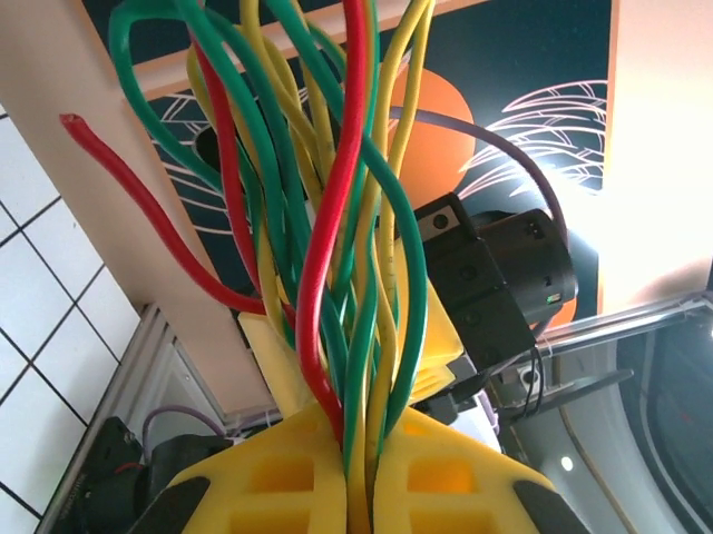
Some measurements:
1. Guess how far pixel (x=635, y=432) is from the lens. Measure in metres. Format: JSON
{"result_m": 2.124}
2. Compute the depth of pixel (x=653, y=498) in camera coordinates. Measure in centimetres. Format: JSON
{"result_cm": 219.0}
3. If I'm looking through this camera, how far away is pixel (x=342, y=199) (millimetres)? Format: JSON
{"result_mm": 69}
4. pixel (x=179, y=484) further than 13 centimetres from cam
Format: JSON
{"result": false}
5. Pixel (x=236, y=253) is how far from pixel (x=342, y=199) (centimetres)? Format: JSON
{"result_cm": 62.8}
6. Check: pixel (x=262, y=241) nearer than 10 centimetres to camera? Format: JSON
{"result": true}
